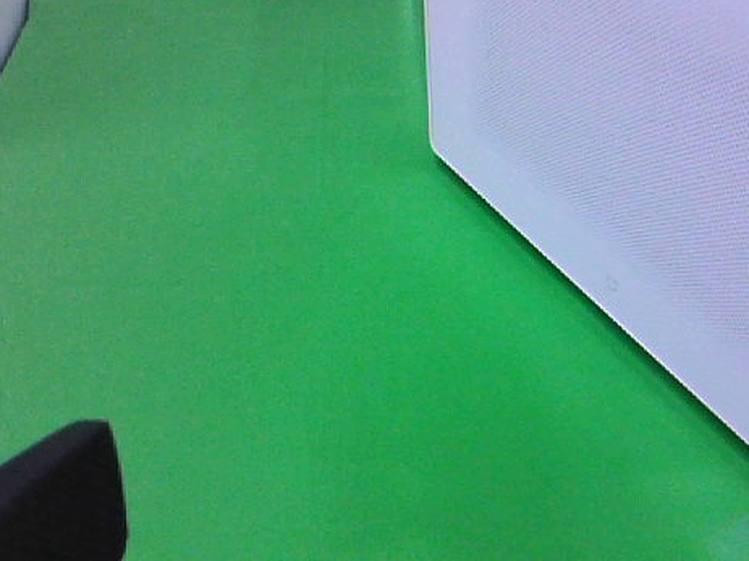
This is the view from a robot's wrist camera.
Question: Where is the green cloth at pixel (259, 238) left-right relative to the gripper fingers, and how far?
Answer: Estimate: 4.4 inches left.

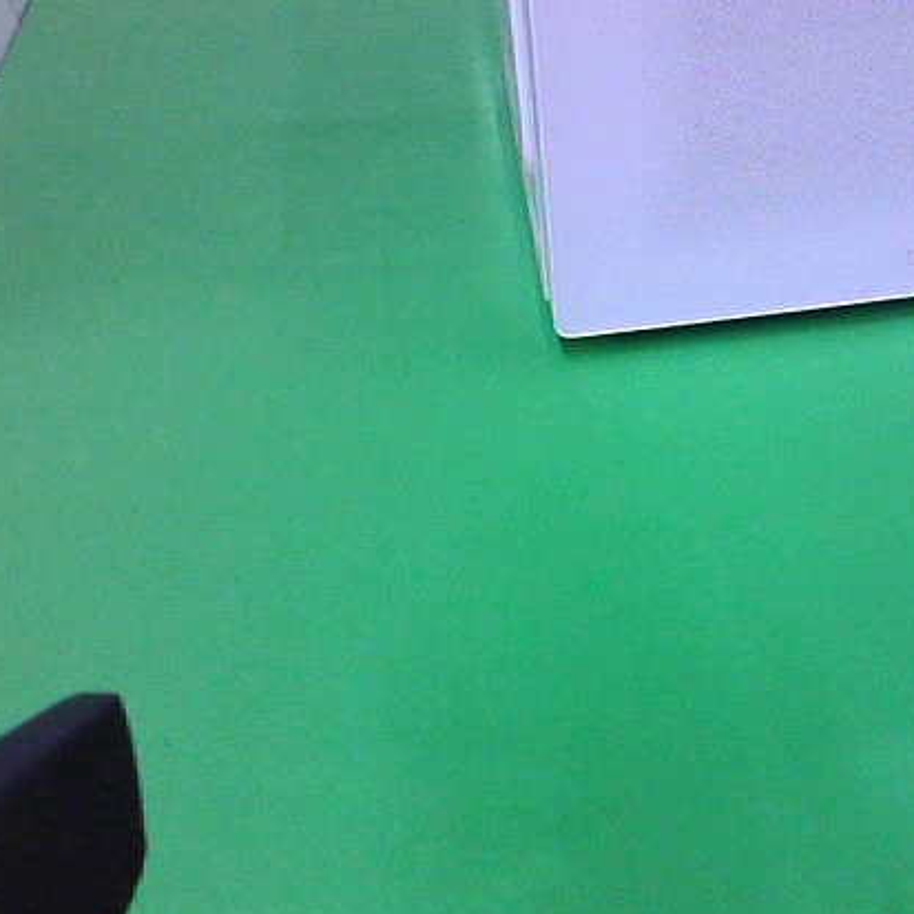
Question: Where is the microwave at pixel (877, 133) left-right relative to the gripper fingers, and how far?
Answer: Estimate: 5.0 inches right.

